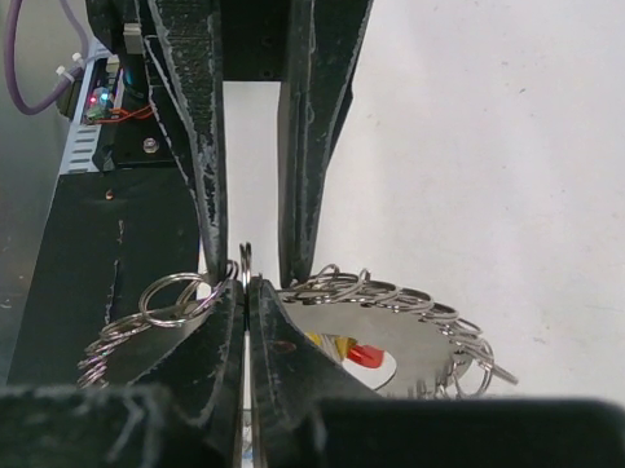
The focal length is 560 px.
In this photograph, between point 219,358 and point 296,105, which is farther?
point 296,105

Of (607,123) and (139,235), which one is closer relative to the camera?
(139,235)

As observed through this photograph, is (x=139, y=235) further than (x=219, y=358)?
Yes

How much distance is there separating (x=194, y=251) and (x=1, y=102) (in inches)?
10.45

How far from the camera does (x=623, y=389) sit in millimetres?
360

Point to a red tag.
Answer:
(365, 357)

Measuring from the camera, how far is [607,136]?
0.47 m

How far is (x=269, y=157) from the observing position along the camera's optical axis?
1.513ft

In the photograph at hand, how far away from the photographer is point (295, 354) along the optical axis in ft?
0.30

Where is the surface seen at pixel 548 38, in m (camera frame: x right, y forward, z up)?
(0.213, 0.530, 0.179)

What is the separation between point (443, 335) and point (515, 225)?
0.903ft

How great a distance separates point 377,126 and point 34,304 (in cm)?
30.7

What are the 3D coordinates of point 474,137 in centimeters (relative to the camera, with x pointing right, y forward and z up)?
(13.0, 46.8, 7.8)

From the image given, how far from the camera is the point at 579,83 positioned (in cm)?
49.8

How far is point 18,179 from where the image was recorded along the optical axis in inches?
17.86

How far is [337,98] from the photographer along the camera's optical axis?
0.473 feet

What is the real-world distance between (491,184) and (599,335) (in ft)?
0.43

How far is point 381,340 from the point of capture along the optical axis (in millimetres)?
170
